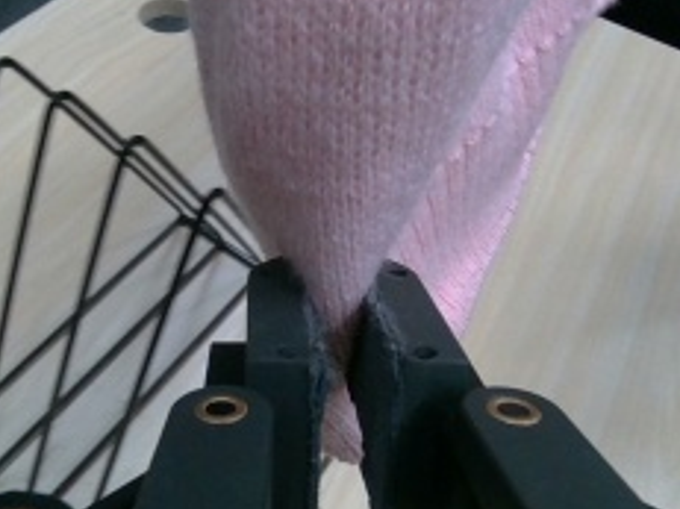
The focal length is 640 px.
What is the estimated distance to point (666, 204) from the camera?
0.488 meters

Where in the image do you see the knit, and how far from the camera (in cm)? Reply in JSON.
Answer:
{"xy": [354, 92], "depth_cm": 8.1}

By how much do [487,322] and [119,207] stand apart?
240mm

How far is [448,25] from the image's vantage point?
77 mm

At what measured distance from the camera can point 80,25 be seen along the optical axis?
0.495 metres

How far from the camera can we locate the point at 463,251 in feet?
0.509

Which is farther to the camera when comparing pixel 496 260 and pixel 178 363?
pixel 496 260

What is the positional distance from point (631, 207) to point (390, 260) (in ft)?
1.325

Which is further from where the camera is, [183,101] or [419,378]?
[183,101]

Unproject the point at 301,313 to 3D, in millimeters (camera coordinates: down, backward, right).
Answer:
(8, -90, -6)

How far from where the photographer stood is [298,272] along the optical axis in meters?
0.102

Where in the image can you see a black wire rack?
(75, 280)

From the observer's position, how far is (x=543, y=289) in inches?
16.57

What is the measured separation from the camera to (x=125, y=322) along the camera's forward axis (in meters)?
0.351

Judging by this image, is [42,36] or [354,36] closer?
[354,36]

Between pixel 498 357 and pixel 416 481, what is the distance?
0.315m

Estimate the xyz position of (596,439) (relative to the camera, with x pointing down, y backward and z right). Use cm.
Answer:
(10.2, -36.6, 14.0)

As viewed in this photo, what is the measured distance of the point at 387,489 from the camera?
84 mm

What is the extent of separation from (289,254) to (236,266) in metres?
0.293
